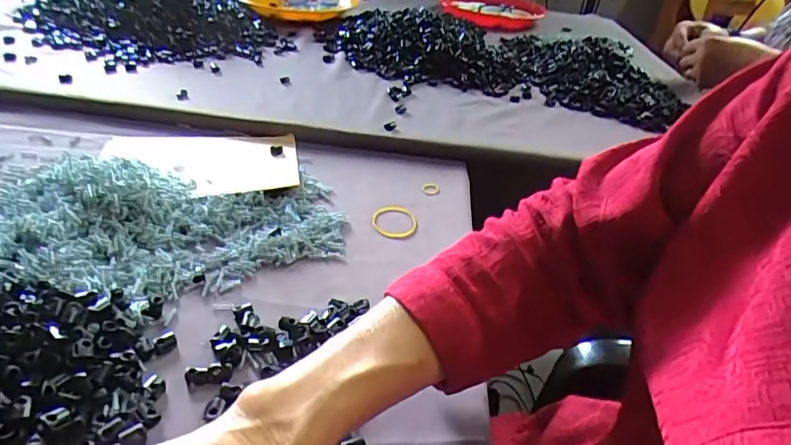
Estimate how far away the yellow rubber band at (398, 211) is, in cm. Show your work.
Endpoints: (371, 222), (417, 222)
Actual size ~ 4.6 cm
Size in pixels = 417 - 371 = 46 px
Focal length ~ 510 px
Distance = focal length * actual size / size in pixels = 510 * 4.6 / 46 = 51.0 cm
